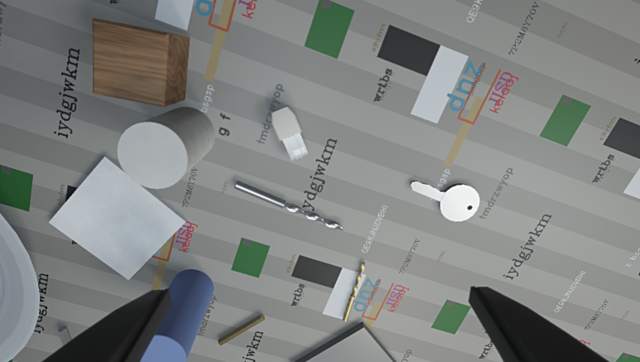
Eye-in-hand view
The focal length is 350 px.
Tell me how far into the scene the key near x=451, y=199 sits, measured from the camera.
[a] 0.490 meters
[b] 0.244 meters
b
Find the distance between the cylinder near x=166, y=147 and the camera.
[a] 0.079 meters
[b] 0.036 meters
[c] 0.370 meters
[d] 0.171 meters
d
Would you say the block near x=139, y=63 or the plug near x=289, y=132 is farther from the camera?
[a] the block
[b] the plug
b
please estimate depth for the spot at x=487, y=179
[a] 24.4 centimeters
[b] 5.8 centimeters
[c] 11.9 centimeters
a
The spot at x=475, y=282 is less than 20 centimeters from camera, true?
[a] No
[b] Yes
a
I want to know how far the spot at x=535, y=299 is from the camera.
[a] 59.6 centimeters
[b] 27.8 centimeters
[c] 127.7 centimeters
b
